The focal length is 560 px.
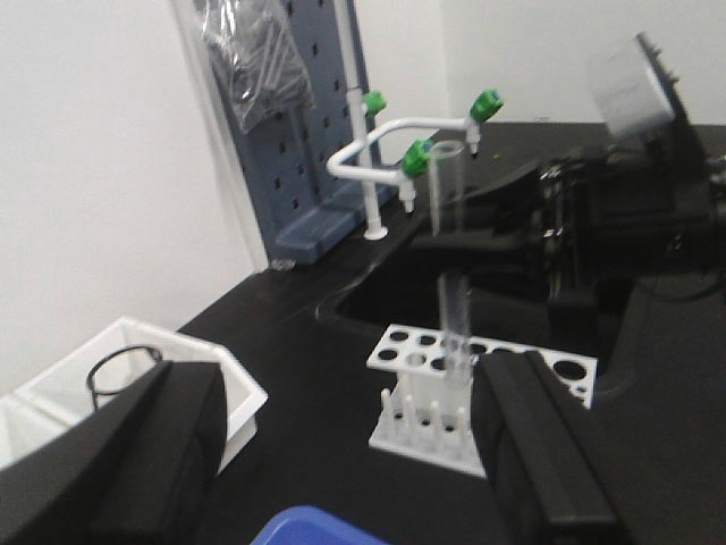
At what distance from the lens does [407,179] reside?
2.682ft

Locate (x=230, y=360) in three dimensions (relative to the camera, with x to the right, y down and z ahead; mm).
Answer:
(-138, 127, 647)

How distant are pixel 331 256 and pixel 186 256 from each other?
26.4 cm

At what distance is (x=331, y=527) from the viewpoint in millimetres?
517

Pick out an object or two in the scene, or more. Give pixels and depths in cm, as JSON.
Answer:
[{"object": "white rack", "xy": [427, 388], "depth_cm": 59.2}, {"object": "blue pegboard", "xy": [301, 136], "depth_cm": 104.2}, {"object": "sink", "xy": [376, 301], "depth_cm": 97.4}]

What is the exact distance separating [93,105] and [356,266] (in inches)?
18.89

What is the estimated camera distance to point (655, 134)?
28.5 centimetres

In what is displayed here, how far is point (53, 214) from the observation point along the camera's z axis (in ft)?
2.338

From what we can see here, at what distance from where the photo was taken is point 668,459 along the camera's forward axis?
0.560 m

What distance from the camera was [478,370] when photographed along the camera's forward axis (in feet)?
0.402

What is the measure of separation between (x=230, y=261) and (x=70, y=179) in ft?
1.036

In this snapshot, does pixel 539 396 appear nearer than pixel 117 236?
Yes

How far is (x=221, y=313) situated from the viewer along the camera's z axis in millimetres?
924

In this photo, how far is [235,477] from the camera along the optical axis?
62.6cm

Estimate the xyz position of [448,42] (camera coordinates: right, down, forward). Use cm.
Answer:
(26.4, -55.7, 150.2)

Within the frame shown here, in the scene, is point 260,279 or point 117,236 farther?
point 260,279

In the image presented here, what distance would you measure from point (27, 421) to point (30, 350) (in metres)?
0.138

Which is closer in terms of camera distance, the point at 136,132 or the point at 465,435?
the point at 465,435
